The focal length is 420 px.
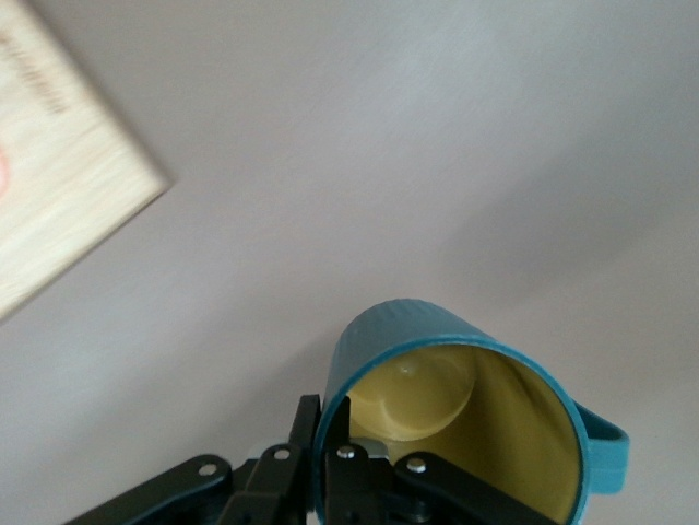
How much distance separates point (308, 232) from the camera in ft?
1.127

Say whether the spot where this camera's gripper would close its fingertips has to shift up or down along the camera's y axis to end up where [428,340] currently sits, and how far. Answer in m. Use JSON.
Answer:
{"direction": "up", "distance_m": 0.037}

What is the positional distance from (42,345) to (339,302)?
0.835ft

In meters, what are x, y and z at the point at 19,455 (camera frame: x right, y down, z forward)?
(-0.292, 0.168, 0.368)

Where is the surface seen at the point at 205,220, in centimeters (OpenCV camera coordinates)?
(-11.8, -3.6, 34.2)

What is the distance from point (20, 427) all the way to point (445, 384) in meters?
0.379

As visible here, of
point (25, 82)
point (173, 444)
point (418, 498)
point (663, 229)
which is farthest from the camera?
point (173, 444)

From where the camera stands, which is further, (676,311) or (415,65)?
(676,311)

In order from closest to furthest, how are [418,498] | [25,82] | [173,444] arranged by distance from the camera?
[418,498] < [25,82] < [173,444]

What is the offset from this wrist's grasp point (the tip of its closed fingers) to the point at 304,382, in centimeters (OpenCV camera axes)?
(-3.0, 4.1, 19.8)

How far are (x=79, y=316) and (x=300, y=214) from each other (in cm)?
20.6

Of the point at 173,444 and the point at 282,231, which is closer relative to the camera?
the point at 282,231

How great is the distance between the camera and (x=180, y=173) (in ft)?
1.104

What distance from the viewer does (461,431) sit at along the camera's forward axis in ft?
0.644

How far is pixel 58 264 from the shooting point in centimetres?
33.1

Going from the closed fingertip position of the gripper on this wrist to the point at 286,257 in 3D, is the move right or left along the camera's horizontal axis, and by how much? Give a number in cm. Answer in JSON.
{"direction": "left", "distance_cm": 4.3}

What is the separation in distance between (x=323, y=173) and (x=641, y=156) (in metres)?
0.255

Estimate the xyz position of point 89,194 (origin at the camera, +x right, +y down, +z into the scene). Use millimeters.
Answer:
(-203, -54, 323)

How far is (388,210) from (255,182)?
0.109 m

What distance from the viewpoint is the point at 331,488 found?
0.095 m

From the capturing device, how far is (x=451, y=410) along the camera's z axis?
0.207 metres

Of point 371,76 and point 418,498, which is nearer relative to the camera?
point 418,498

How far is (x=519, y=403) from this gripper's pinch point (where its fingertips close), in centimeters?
7.7

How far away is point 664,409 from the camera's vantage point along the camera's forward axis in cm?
36.6

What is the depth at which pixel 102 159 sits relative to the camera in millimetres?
320

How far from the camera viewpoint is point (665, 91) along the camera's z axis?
0.328m

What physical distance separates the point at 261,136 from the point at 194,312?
15.4cm
